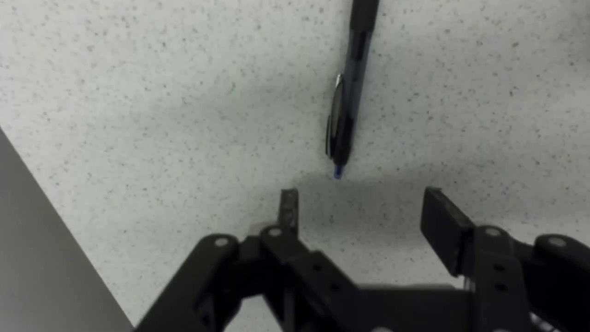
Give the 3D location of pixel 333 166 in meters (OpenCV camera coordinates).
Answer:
(0.023, -0.001, 0.204)

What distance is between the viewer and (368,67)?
17.4cm

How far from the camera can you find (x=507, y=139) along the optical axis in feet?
0.629

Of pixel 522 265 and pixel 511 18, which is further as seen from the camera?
pixel 511 18

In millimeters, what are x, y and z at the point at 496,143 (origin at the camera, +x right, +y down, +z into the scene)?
(114, -13, 193)

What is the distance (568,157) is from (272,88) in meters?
0.175

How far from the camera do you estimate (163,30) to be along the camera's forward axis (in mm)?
168

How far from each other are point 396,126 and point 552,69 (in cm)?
8.1

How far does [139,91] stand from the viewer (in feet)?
0.604

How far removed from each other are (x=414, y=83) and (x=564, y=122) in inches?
3.46

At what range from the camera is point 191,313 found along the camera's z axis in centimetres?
8.5

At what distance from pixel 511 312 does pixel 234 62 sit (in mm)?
154

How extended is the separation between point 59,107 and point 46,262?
0.182 metres

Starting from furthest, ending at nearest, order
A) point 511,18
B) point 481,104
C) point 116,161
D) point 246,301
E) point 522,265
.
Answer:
point 246,301 > point 116,161 > point 481,104 > point 511,18 > point 522,265

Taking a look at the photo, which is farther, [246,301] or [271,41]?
[246,301]

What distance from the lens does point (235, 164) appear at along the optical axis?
0.673 ft

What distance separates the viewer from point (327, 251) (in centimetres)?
23.9

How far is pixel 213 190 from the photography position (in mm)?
215

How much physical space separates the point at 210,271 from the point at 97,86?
0.139m

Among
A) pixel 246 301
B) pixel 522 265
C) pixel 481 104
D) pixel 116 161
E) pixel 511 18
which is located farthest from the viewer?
pixel 246 301

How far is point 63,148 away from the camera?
0.203 m

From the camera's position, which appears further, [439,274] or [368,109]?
[439,274]

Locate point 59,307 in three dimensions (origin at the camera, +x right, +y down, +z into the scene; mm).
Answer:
(-214, 127, 306)
